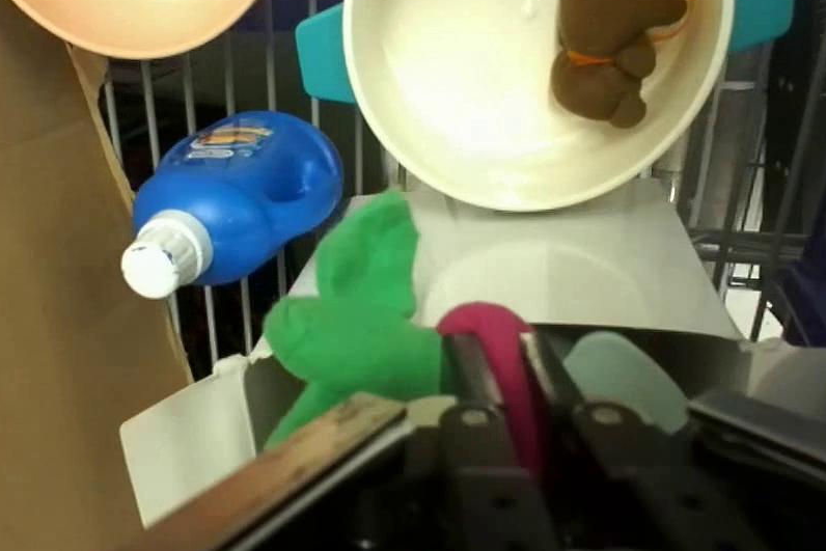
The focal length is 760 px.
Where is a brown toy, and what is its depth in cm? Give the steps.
Position in the image: (617, 5)
Opposite edges: (558, 23), (655, 62)
Size in pixels = sqrt((655 - 558)**2 + (62 - 23)**2) = 105 px
Actual size ~ 3.9 cm
Distance = focal length * actual size / size in pixels = 760 * 3.9 / 105 = 28.2 cm
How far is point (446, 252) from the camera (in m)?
0.269
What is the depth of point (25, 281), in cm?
31.5
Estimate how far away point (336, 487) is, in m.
0.108
